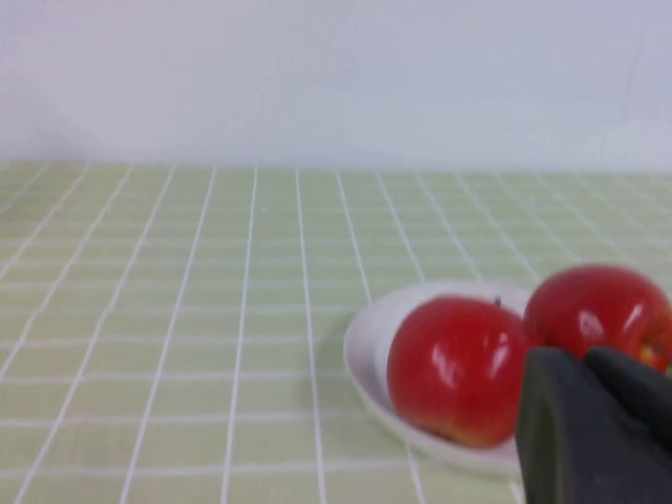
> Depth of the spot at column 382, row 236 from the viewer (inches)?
About 23 in.
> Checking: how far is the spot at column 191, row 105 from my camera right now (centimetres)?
About 70 cm.
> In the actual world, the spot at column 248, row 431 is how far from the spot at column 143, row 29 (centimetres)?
About 48 cm.
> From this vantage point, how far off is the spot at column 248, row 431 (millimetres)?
About 354 mm.
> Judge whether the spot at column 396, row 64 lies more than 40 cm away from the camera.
Yep.
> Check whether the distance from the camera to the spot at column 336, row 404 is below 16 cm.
Nope.
